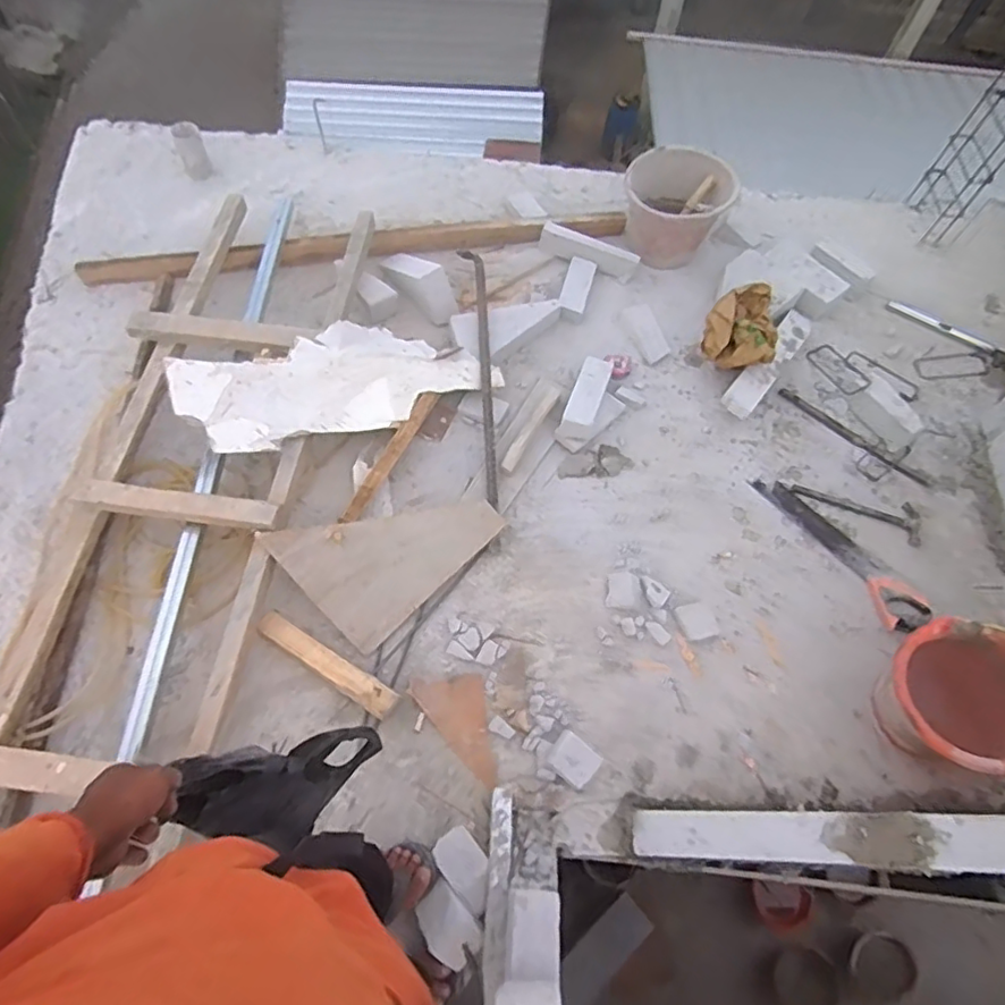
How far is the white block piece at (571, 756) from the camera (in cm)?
124.5
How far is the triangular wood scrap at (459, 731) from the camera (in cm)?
127.3
